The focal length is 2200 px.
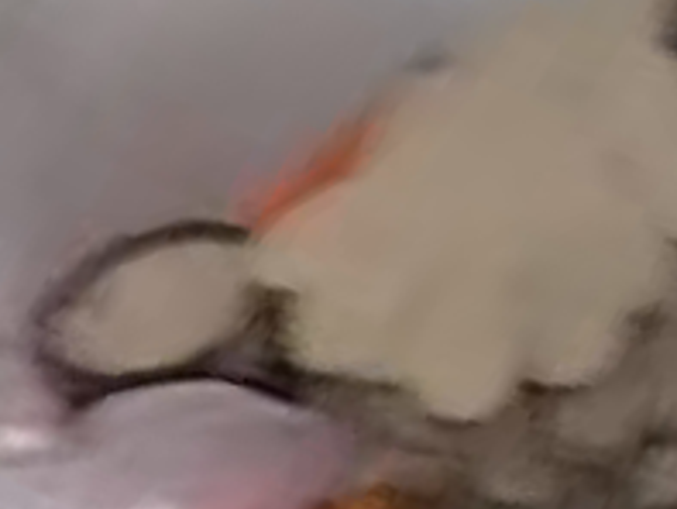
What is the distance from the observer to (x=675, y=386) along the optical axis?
26.65 inches

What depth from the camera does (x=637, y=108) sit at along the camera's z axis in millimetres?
713

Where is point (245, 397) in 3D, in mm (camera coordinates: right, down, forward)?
(-28, 43, 673)

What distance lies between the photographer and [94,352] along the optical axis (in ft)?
2.366

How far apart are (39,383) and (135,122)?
207mm

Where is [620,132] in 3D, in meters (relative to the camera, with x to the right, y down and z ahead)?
(0.090, -0.039, 0.703)

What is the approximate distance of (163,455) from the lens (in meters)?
0.675

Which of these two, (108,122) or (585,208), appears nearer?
(585,208)

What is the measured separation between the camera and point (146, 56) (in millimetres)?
859

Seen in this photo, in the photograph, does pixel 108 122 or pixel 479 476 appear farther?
pixel 108 122

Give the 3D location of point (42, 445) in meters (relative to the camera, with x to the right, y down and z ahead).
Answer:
(-0.089, 0.058, 0.674)

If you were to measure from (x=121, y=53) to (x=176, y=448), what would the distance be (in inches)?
8.93

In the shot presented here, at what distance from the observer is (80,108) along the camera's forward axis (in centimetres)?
85.7

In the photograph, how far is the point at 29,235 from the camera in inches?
34.30

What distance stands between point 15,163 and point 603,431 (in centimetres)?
29.0

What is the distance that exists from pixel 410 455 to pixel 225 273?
9.8cm

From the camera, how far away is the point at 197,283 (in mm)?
727

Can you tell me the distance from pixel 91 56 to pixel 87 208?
0.062m

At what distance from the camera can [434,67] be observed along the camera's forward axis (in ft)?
2.669

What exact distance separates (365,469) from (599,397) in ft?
0.249
